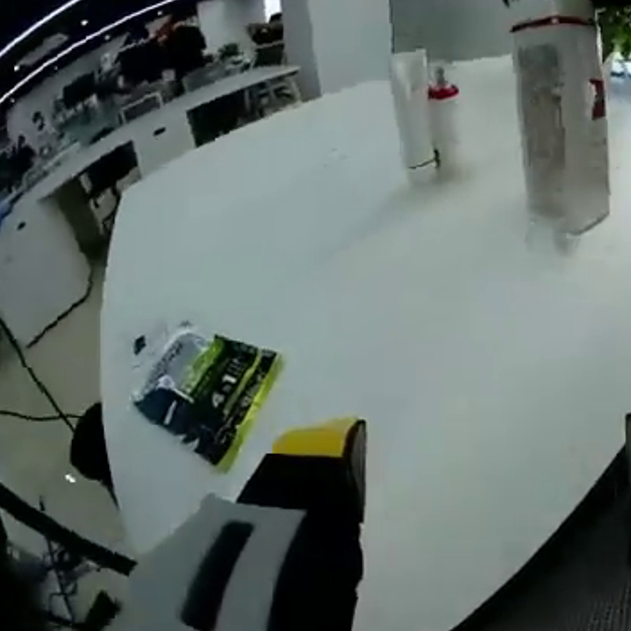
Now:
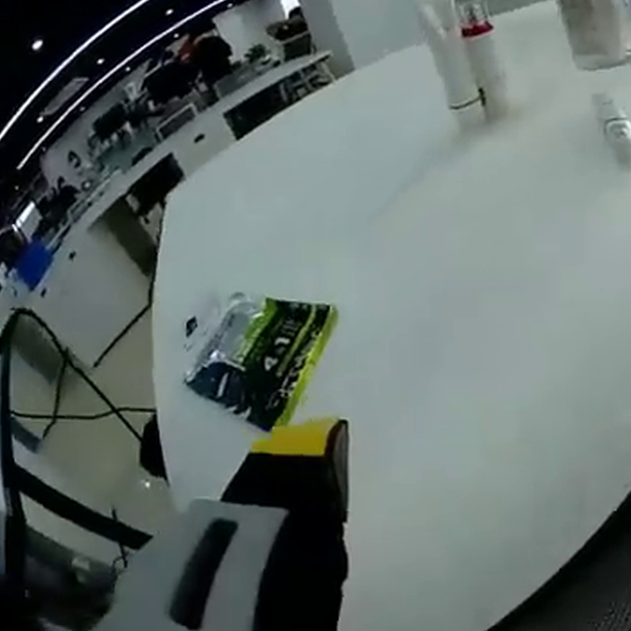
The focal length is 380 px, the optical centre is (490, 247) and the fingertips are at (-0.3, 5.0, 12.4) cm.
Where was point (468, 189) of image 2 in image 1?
[413, 251]
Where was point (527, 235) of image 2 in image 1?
[464, 307]
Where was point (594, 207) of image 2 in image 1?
[530, 287]
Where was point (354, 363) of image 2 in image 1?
[298, 409]
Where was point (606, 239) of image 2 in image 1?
[538, 320]
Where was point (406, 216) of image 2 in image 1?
[352, 270]
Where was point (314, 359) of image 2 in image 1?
[259, 402]
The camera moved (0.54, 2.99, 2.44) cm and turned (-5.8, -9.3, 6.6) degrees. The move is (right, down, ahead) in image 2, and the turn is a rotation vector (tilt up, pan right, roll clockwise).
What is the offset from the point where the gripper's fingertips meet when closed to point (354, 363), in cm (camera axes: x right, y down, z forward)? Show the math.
In image 1: (298, 409)
Lens distortion: too large to triangulate
Depth by eye ≈ 24.4 cm
Right of the camera ≈ -9.5 cm
Down from the camera ≈ 8.0 cm
From the fingertips = (right, down, depth) − fingertips = (-9.5, 8.0, 24.4) − (-0.3, 5.0, 12.4) = (-9.2, 3.0, 12.0) cm
Between the fingers? no
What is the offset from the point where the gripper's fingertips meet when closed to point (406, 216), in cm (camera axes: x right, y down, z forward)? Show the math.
In image 1: (352, 270)
Lens distortion: too large to triangulate
Depth by eye ≈ 36.0 cm
Right of the camera ≈ -8.2 cm
Down from the camera ≈ -3.1 cm
From the fingertips = (right, down, depth) − fingertips = (-8.2, -3.1, 36.0) − (-0.3, 5.0, 12.4) = (-7.9, -8.1, 23.6) cm
Between the fingers? no
